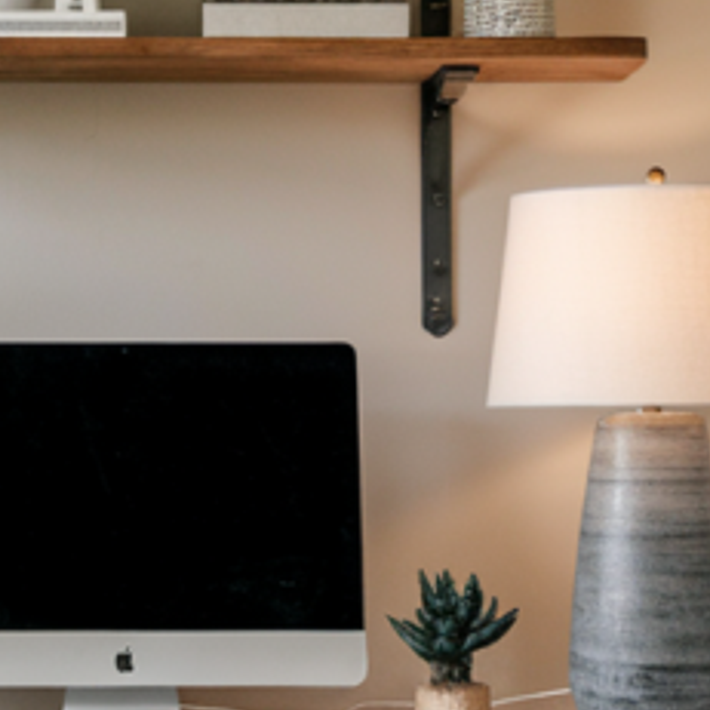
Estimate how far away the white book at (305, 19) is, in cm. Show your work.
Edges: (202, 19), (409, 19)
True size ≈ 24.5 cm
Apparent size = 409 - 202 = 207 px
Focal length ≈ 1970 px
Distance = focal length · true size / apparent size = 1970 · 24.5 / 207 = 233.2 cm
